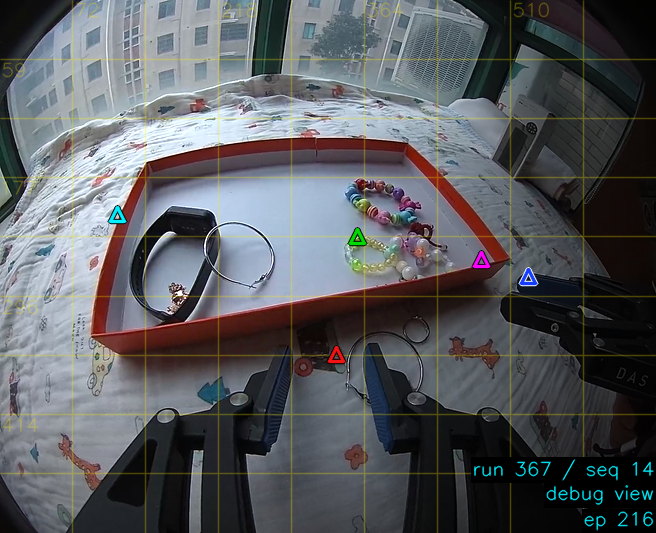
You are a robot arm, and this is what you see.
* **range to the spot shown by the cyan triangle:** 17.6 centimeters
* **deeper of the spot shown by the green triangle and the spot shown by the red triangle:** the spot shown by the green triangle
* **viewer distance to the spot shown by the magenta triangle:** 19.9 centimeters
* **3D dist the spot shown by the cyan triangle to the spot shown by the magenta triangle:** 35.2 centimeters
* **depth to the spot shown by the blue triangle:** 14.4 centimeters
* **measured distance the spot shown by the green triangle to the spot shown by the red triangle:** 9.2 centimeters
